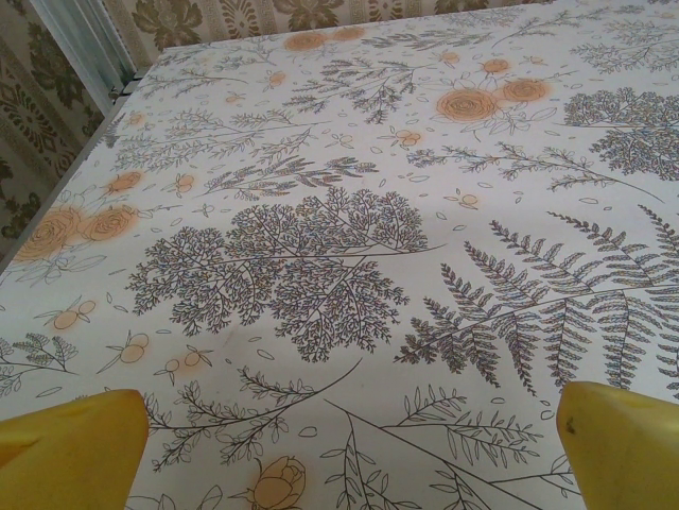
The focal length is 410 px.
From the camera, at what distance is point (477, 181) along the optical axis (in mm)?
230

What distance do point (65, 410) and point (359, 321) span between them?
4.72 inches

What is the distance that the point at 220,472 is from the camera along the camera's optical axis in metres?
0.151

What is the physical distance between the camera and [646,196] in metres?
0.207

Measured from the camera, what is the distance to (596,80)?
27.7 centimetres

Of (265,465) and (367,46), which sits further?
(367,46)

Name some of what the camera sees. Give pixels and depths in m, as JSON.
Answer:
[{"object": "patterned tablecloth", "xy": [319, 267], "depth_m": 0.206}]

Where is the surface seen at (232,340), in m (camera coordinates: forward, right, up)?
(0.186, -0.050, -0.038)

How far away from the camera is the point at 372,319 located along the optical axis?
183 millimetres

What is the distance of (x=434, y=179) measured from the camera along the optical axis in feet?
0.773

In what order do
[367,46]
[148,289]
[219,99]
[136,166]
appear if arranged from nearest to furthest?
[148,289], [136,166], [219,99], [367,46]

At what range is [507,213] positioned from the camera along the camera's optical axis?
0.212 meters

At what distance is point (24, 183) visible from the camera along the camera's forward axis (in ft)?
1.115

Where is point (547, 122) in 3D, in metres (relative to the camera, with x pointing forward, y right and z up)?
(0.255, 0.127, 0.083)

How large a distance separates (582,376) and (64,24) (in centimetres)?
47.9

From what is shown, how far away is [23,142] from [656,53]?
49.2 centimetres

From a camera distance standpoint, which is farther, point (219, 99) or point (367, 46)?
point (367, 46)

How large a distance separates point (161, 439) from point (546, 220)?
200mm
